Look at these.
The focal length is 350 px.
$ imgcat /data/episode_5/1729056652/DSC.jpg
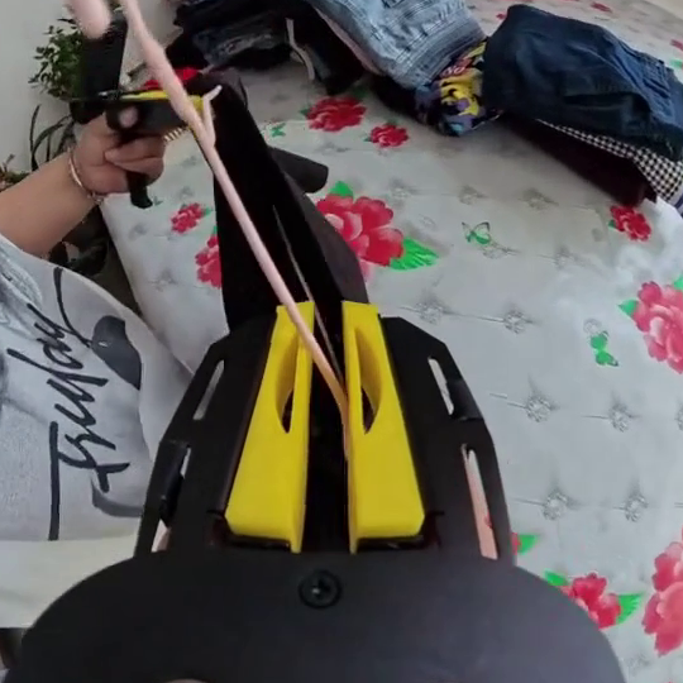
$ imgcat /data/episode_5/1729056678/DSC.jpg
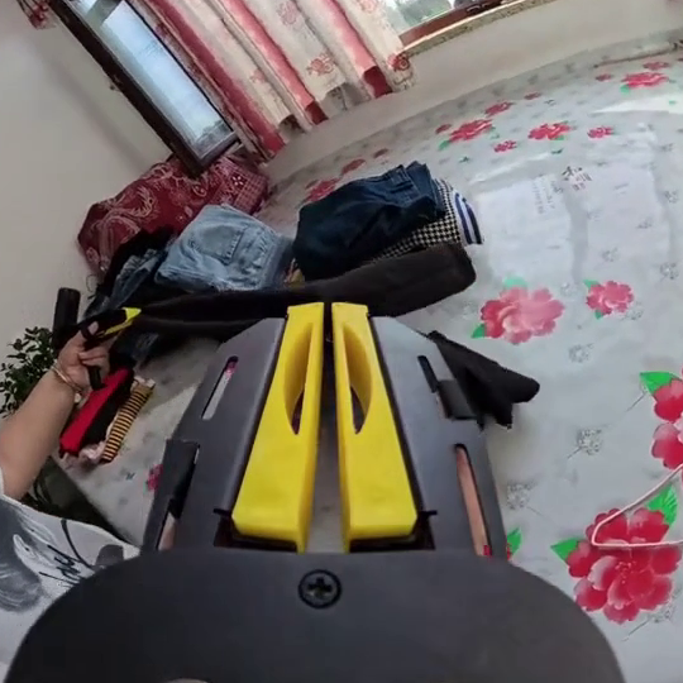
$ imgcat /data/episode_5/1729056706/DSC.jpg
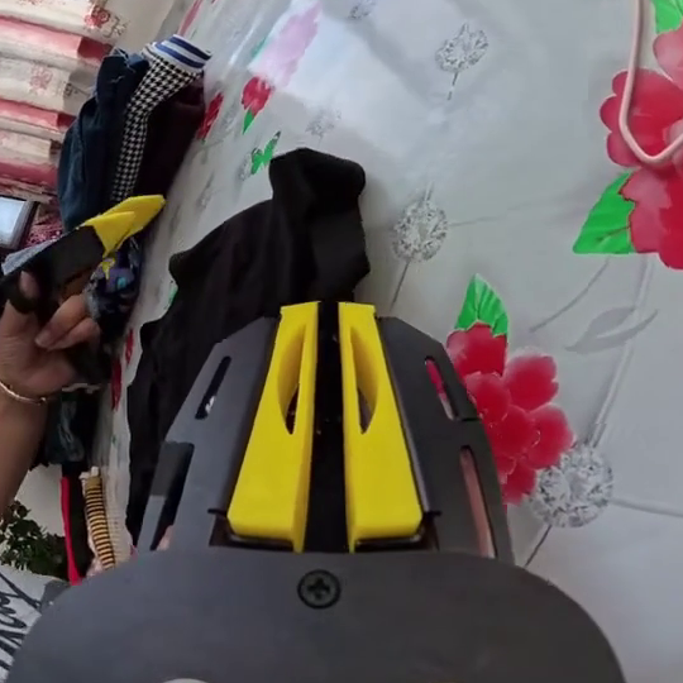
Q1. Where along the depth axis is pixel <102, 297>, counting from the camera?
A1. Roughly 24.5 in from the viewpoint.

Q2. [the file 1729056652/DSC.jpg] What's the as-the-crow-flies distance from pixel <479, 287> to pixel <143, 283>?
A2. It's about 23.5 in.

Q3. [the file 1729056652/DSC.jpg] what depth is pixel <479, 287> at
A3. 19.0 in.

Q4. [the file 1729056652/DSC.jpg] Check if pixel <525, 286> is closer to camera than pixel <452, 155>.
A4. Yep.

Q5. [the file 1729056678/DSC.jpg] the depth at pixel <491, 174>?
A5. About 37.5 in.

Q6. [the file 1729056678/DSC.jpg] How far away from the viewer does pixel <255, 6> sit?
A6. Its depth is about 49.1 in.

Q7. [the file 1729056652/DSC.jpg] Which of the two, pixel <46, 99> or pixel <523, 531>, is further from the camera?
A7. Pixel <46, 99>, I'd say.

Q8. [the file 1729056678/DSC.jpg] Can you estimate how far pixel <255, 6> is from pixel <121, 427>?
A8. Best guess: 78.6 in.

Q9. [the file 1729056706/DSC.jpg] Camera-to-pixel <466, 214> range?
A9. 6.5 in or so.

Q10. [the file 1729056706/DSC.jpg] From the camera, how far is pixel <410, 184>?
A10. About 7.4 in.

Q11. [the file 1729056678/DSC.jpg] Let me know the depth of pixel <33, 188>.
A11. The camera is 55.2 in from pixel <33, 188>.

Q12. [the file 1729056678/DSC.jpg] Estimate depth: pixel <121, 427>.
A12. That's 40.6 in.

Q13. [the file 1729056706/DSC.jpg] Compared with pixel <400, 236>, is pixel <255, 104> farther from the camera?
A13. Yep.

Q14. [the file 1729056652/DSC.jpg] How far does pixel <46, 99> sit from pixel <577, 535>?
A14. Roughly 79.8 in.

